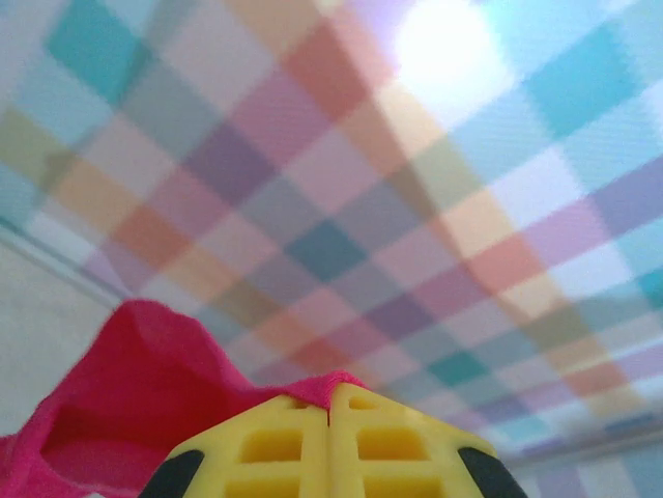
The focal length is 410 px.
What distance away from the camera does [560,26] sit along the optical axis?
14.89 inches

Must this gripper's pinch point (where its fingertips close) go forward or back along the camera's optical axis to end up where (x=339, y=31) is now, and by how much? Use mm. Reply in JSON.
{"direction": "forward", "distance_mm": 299}

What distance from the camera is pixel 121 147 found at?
19.01 inches

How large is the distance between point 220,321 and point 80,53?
420 millimetres

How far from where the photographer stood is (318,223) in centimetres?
54.1

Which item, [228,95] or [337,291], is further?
[337,291]

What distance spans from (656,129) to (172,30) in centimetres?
51.7

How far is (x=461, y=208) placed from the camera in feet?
1.69

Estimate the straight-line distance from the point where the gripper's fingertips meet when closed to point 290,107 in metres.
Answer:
0.40

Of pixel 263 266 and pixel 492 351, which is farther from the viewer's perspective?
pixel 492 351

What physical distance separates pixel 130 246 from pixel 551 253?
23.24 inches

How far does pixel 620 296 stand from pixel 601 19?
0.40 meters

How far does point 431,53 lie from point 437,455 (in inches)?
16.39

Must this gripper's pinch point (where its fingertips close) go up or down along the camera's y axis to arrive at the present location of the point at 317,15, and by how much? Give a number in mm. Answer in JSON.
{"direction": "up", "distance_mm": 258}

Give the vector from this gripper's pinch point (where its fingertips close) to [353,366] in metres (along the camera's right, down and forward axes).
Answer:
(0.051, 0.176, 0.648)

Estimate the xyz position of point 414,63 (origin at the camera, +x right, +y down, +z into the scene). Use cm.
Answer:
(9.0, -18.7, 40.6)

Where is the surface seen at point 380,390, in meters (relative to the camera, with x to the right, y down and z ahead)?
(0.107, 0.272, 0.788)

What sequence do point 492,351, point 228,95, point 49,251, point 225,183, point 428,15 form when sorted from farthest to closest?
point 492,351, point 49,251, point 225,183, point 228,95, point 428,15

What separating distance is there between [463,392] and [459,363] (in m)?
0.10

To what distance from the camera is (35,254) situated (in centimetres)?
57.0

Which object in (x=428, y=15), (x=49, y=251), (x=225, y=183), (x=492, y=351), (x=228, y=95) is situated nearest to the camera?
(x=428, y=15)

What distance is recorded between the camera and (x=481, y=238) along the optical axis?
54.1cm

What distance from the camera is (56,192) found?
0.53 metres

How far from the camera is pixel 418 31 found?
0.39 meters

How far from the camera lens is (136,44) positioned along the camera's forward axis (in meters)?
0.41

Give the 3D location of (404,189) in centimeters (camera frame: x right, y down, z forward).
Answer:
(9.7, -7.5, 50.0)

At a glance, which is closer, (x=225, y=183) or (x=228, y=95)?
(x=228, y=95)
